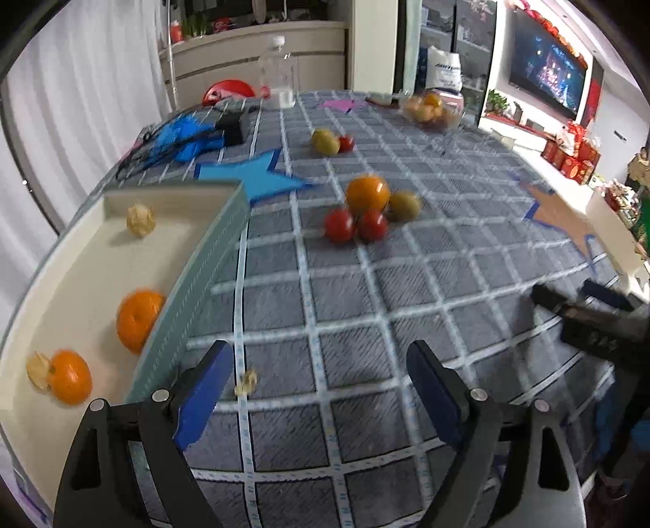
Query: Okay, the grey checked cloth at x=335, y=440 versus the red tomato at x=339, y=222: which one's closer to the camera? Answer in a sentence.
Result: Looking at the grey checked cloth at x=335, y=440 and the red tomato at x=339, y=222, the camera sits closer to the grey checked cloth.
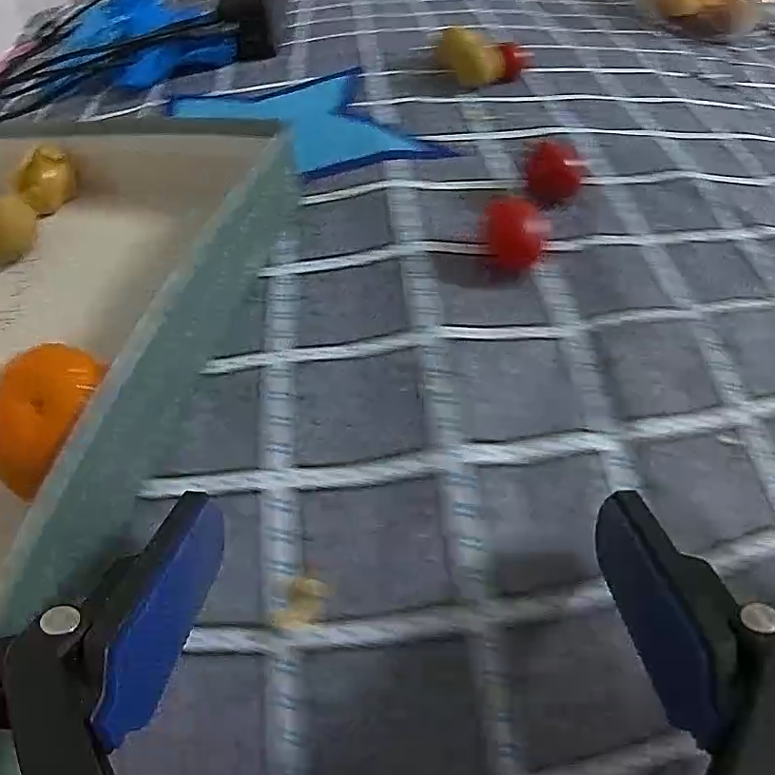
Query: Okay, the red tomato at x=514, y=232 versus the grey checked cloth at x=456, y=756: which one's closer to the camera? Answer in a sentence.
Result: Looking at the red tomato at x=514, y=232 and the grey checked cloth at x=456, y=756, the camera sits closer to the grey checked cloth.
